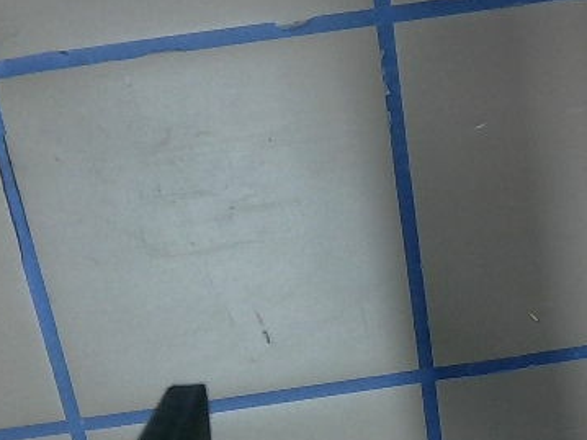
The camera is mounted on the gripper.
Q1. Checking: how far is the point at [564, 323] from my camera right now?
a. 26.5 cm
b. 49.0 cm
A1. b.

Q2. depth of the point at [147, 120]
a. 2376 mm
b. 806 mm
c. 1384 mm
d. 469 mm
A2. d.

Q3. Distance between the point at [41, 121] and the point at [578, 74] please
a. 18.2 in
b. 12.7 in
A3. b.

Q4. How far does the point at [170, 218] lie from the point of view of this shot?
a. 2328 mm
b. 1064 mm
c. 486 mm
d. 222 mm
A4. c.

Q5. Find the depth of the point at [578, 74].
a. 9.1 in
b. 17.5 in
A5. b.

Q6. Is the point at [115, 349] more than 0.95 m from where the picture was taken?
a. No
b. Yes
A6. a.

